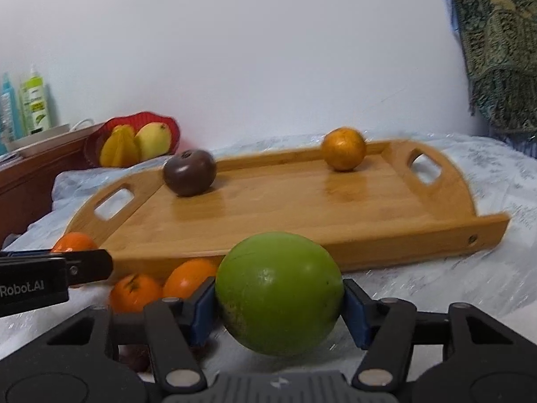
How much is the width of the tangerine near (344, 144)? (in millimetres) It measures about 49mm.
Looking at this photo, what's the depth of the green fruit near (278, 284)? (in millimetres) Estimated at 110mm.
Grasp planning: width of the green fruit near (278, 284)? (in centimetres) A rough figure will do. 5cm wide.
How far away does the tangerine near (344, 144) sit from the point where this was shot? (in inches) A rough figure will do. Its depth is about 14in.
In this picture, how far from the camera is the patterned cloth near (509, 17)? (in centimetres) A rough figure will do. Roughly 50cm.
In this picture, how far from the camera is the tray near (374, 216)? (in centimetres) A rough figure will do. Its depth is about 26cm.
